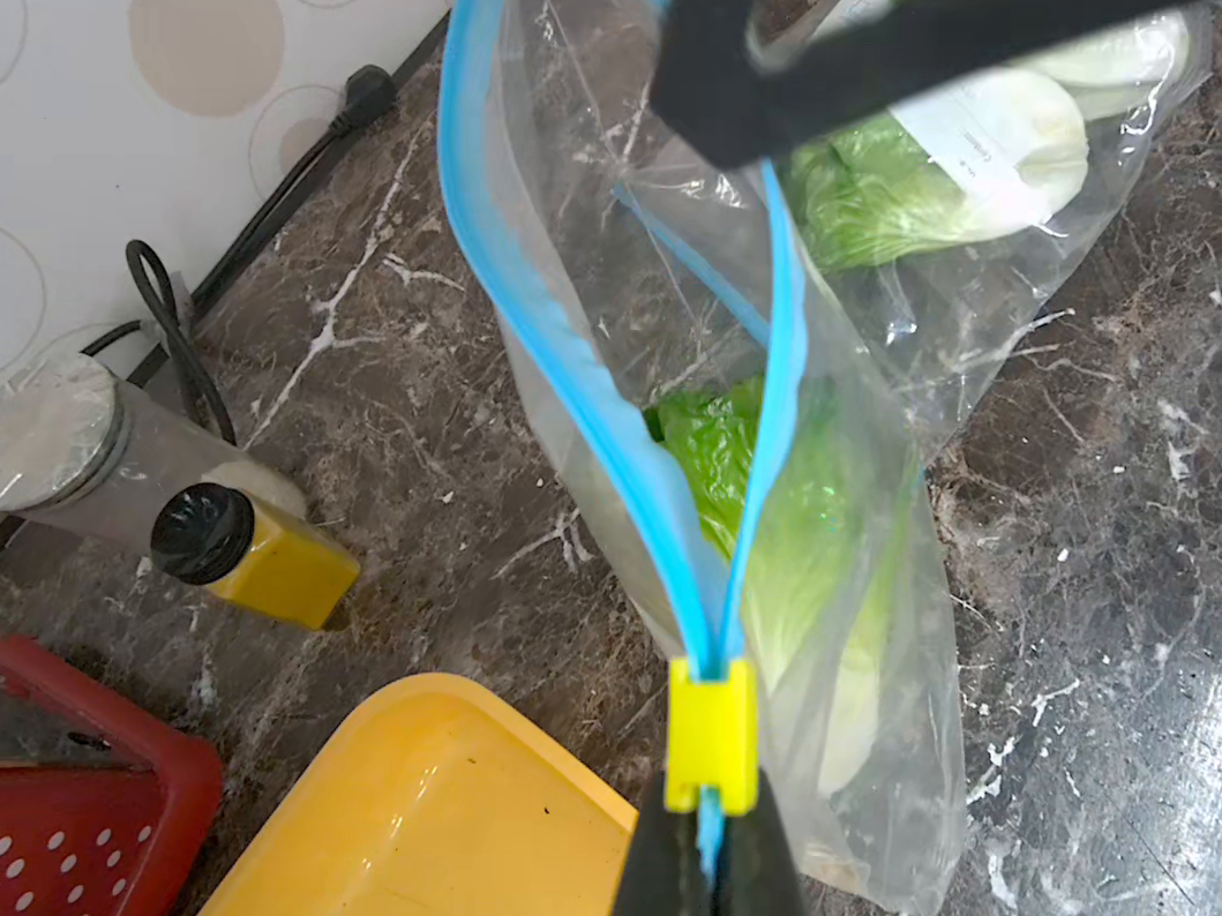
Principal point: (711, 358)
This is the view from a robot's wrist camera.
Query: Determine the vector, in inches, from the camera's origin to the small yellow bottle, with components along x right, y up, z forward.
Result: [-8.6, -3.1, 14.2]
